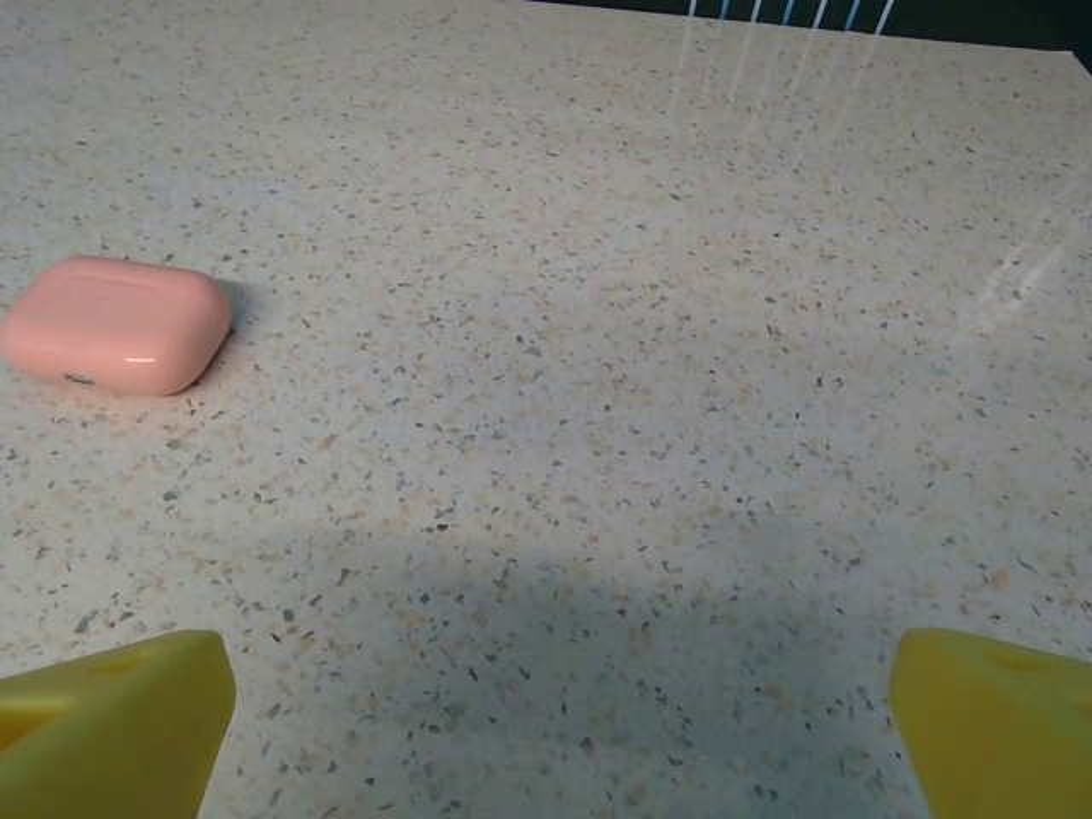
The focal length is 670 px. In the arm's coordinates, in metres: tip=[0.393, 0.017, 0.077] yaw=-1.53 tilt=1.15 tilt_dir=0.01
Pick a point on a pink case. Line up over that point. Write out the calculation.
Pink case: at (139, 328)
Spot straight below the gripper: (535, 769)
Error right in the picture ~ -0.116 m
Error up in the picture ~ 0.107 m
Picture right, in the arm's axes = (cos(yaw), sin(yaw)) = (cos(-1.53), sin(-1.53)) = (0.041, -0.999)
Picture up, in the arm's axes = (-sin(yaw), cos(yaw)) = (0.999, 0.041)
Move = error right * picture right + error up * picture up = -0.116 * (0.041, -0.999) + 0.107 * (0.999, 0.041) = (0.102, 0.120) m
Goal = tip + move = (0.393, 0.017) + (0.102, 0.120) = (0.495, 0.137) m
Distance to move = sqrt(0.102**2 + 0.120**2) = 0.157 m
Lined up before moving (within 0.02 m)? 0.157 >= 0.02, so no
